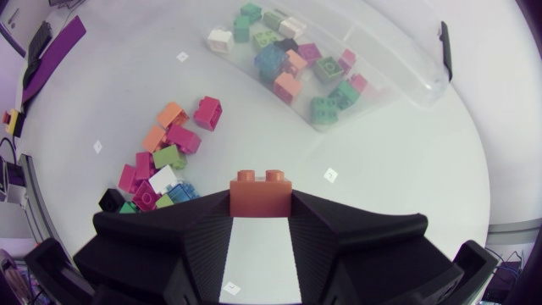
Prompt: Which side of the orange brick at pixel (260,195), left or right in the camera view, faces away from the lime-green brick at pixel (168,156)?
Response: right

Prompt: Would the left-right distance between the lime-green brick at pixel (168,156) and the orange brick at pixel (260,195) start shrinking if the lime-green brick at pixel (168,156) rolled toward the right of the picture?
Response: yes

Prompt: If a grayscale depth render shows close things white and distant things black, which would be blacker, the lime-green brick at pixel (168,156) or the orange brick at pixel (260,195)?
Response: the lime-green brick

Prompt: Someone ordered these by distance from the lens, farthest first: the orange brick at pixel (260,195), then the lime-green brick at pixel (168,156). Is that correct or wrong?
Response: wrong

